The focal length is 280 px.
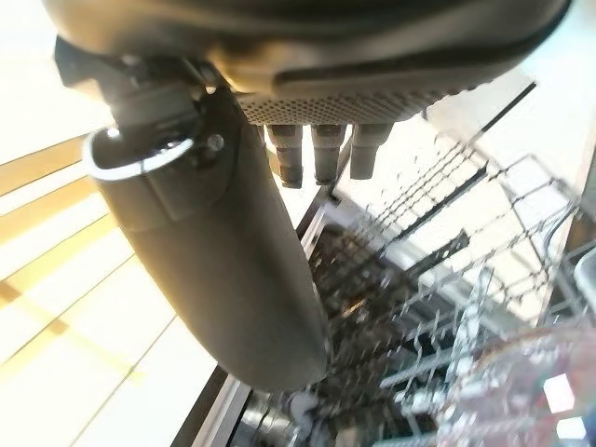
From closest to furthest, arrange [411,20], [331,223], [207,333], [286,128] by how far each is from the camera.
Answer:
[411,20], [207,333], [286,128], [331,223]

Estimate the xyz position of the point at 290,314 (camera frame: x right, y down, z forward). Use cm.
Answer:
(-0.1, 2.2, 7.5)

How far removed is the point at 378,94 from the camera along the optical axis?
0.221ft

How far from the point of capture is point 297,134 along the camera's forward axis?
0.135 meters

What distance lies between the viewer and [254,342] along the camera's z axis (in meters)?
0.073

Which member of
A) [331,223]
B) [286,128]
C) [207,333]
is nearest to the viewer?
[207,333]

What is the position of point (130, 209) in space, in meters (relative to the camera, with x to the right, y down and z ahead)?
(-0.032, -0.005, 0.055)

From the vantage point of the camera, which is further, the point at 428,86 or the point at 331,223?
the point at 331,223

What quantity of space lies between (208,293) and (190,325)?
0.52 inches

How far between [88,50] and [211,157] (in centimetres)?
2.6

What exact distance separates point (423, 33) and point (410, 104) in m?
0.027

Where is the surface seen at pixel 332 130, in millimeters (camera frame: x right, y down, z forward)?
(17, -47, 130)

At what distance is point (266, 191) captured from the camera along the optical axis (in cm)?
6.7

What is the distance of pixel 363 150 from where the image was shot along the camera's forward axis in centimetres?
13.7

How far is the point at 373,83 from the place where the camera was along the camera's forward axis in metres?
0.061

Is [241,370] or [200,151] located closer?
[200,151]

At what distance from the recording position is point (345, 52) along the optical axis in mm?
53

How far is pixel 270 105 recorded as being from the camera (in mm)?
80

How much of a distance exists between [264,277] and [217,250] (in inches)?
0.55

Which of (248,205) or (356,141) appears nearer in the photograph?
(248,205)

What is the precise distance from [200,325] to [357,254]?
0.486 m

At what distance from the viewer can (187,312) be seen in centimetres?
6.9
